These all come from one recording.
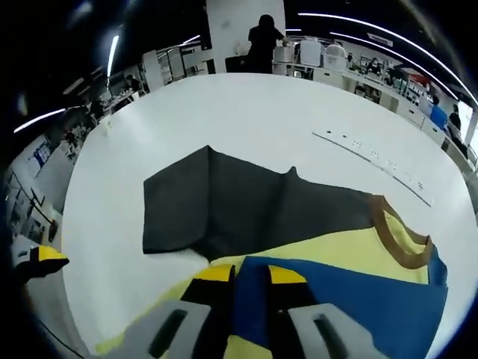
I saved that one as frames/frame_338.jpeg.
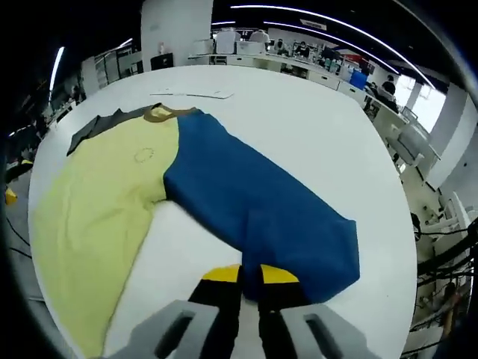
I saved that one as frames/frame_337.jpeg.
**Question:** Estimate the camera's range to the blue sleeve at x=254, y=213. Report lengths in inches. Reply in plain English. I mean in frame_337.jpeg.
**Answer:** The camera is 5.6 inches from the blue sleeve at x=254, y=213.

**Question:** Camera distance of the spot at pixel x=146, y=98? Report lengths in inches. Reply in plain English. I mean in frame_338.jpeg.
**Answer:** Around 33.0 inches.

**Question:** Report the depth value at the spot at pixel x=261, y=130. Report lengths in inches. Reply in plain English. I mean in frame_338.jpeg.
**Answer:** It's roughly 11.2 inches from the lens.

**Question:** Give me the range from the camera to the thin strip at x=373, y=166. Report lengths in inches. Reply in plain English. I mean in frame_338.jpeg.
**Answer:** Around 8.1 inches.

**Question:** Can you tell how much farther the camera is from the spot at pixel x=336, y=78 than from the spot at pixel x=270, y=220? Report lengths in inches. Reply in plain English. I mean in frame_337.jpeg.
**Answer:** The gap is 47.9 inches.

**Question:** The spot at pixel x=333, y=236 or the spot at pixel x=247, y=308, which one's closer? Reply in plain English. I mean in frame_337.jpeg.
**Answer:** Closer: the spot at pixel x=247, y=308

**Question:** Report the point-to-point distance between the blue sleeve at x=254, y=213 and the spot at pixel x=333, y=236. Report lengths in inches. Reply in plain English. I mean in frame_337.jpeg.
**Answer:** 3.0 inches

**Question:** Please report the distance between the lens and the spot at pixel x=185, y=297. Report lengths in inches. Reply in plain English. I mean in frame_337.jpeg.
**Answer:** It's 3.9 inches away.

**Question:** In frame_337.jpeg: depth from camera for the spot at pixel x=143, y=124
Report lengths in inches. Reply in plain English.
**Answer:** Looks like 9.3 inches.

